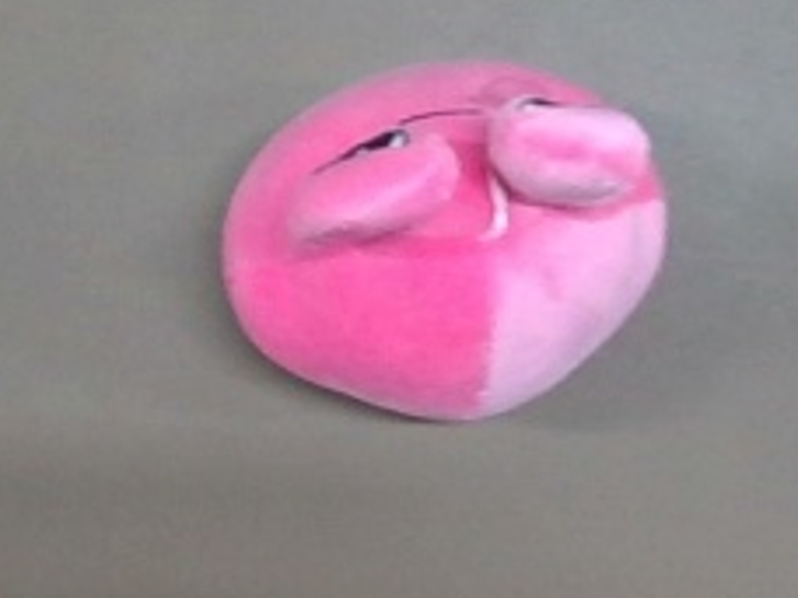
(1) Any idea how wide the pink toy seen at <442, 236> is?
(A) 5.0 inches
(B) 7.2 inches
Solution: B
(2) How far away does the pink toy seen at <442, 236> sit from the point where this was shot?
(A) 28.8 inches
(B) 20.1 inches
(C) 41.1 inches
(D) 58.8 inches
Solution: B
